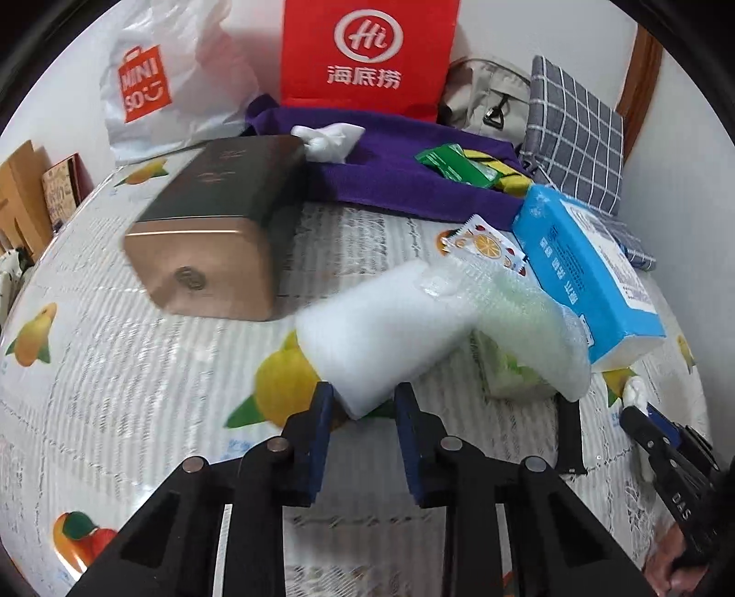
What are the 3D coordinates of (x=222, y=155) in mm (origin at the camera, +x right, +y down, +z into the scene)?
(-88, -103, 140)

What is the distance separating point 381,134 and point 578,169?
316mm

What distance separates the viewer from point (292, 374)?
134 mm

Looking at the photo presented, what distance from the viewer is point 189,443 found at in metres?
0.104

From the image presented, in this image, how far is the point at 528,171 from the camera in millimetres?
303

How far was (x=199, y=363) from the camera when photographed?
5.09 inches

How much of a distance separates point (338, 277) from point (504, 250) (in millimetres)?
143

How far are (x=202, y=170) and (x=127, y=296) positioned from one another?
0.101m

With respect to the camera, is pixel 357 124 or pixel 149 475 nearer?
pixel 149 475

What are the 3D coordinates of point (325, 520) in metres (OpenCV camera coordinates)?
(-0.016, 0.085, 0.096)

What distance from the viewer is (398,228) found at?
0.211 m

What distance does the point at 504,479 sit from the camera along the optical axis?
6.0 cm

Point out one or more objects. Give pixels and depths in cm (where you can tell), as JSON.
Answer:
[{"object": "white foam block", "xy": [381, 331], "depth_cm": 11.3}, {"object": "purple cloth", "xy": [404, 175], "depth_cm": 19.8}, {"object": "white Miniso bag", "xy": [151, 83]}]

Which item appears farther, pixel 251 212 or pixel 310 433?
pixel 251 212

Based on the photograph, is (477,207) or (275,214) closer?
(275,214)

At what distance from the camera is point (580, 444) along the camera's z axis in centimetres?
12.2

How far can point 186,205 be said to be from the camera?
108 millimetres

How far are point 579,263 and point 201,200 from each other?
0.231 meters
